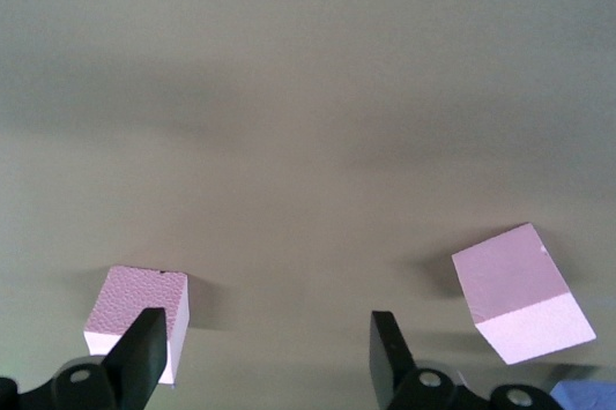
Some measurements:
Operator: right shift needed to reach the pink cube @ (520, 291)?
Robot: Yep
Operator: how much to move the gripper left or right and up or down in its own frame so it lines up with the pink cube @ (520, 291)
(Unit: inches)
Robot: 6.0 inches to the right / 1.0 inches down
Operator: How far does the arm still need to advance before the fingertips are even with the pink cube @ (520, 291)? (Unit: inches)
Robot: 4.6 inches
